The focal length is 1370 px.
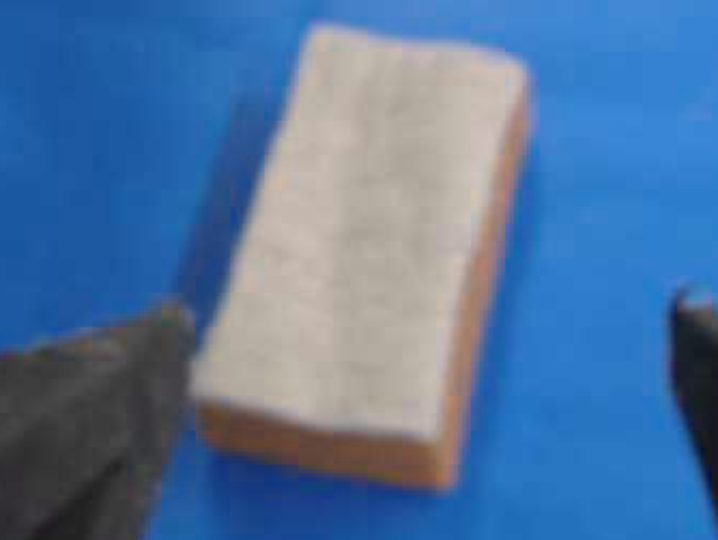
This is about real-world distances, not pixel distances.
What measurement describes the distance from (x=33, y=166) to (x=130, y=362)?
0.24 metres

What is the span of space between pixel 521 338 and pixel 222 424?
0.08m

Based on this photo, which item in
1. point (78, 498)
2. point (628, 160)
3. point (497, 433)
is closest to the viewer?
point (78, 498)

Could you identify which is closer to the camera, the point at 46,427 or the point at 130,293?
the point at 46,427

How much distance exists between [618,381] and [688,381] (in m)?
0.17

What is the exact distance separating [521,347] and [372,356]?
0.06 m

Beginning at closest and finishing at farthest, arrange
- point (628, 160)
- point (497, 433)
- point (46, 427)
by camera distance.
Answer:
point (46, 427) → point (497, 433) → point (628, 160)

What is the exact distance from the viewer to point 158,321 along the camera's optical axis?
0.15 meters

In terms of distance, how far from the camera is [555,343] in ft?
1.07

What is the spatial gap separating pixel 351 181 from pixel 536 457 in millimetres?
75

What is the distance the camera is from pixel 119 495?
0.475ft

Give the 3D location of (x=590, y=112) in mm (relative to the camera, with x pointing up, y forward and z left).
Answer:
(42, 367, -62)

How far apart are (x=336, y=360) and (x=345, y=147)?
0.182 ft

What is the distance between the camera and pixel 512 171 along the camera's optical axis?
336 millimetres

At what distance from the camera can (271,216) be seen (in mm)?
302

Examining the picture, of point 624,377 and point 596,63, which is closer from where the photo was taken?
point 624,377

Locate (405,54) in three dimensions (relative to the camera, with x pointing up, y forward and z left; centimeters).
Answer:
(5.1, 32.5, -1.1)

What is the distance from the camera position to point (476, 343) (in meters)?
0.31

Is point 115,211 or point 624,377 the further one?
point 115,211

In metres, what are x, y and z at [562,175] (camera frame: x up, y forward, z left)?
(0.025, 0.357, -0.053)

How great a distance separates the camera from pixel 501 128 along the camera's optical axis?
1.020ft

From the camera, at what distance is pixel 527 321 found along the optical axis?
0.33m

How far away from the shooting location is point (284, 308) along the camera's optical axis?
0.29 meters
